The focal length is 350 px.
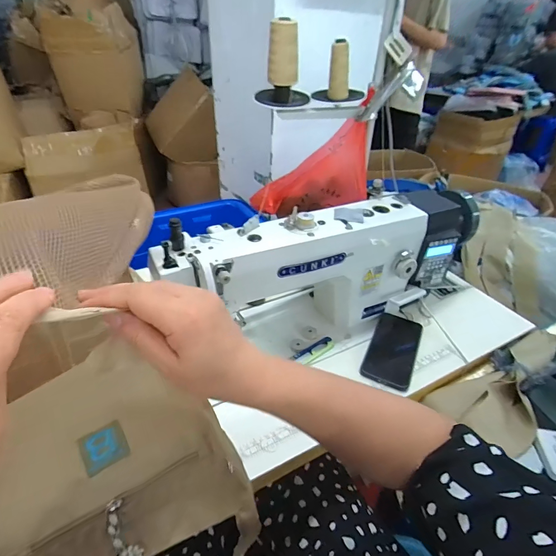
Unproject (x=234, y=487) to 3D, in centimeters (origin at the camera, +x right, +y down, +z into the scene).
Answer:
(-4.0, 18.9, 31.2)

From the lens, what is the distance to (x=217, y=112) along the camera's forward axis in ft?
4.564

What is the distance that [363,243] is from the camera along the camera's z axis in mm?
548

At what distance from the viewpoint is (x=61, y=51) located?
206.5cm

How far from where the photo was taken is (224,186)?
5.061 feet

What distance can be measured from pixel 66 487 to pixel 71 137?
2.052 meters

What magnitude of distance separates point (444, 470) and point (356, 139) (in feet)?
2.412

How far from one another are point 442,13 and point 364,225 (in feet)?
5.778

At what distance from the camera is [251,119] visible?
1.217 meters

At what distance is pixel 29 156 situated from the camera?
5.956 feet

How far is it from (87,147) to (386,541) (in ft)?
7.036

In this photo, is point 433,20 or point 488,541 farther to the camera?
point 433,20

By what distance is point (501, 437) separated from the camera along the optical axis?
52.0cm

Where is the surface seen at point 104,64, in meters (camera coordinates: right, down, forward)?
(-1.082, -1.329, 2.152)

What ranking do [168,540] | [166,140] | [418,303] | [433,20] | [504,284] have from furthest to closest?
[166,140] > [433,20] > [504,284] > [418,303] > [168,540]

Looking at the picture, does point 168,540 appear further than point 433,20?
No

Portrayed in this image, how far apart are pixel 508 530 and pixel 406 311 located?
19.73 inches

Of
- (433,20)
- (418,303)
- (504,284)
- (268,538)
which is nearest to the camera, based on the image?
(268,538)

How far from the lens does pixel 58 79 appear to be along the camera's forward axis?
217.7 cm

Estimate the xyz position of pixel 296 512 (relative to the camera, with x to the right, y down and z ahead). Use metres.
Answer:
(0.030, 0.379, 0.560)

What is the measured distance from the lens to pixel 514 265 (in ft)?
3.372

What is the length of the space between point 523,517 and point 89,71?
2775 millimetres

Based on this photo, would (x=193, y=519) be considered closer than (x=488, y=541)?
No
